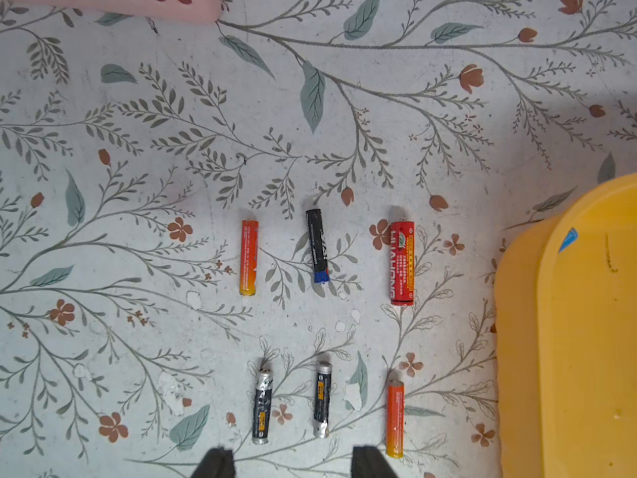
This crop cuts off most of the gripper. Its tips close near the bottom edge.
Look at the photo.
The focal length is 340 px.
> How far away along the pointing direction is the black-and-silver battery at 262,392 from the gripper fingertips?
0.093 m
> Which way is the black-and-silver battery at 262,392, left or right of the gripper jaws?
Left
